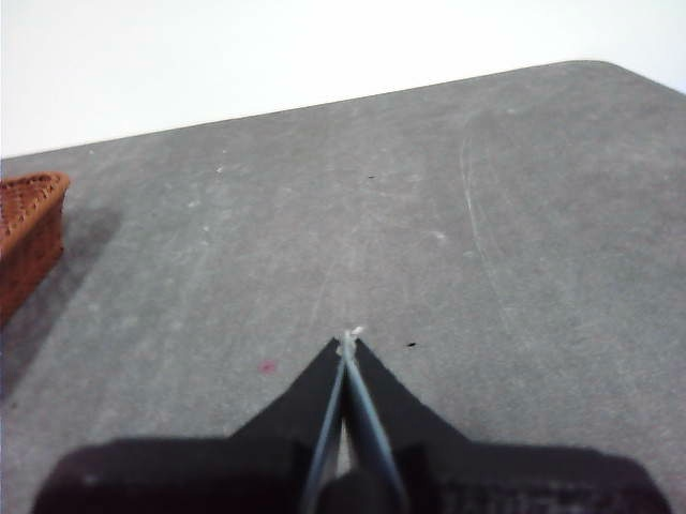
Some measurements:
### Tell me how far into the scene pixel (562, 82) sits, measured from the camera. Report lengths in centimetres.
64.1cm

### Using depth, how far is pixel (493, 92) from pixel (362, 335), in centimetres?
47.8cm

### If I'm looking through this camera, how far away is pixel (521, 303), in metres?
0.307m

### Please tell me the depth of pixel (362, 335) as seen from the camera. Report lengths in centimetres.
30.3cm

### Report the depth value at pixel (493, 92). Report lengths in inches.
25.7in

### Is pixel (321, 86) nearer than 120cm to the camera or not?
yes

